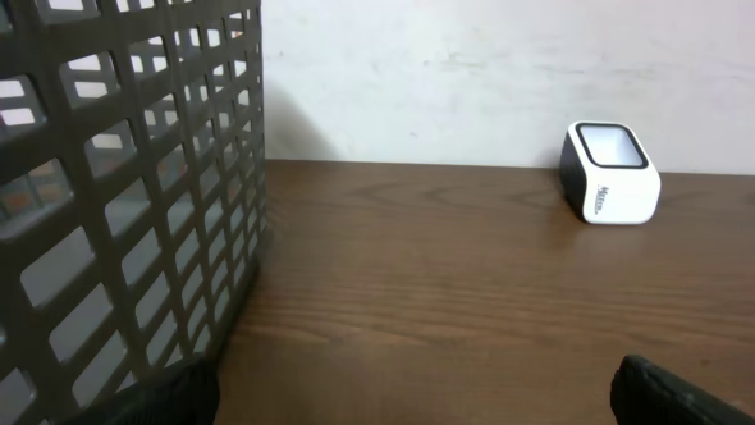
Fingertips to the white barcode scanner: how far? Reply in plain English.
roughly 44.3 centimetres
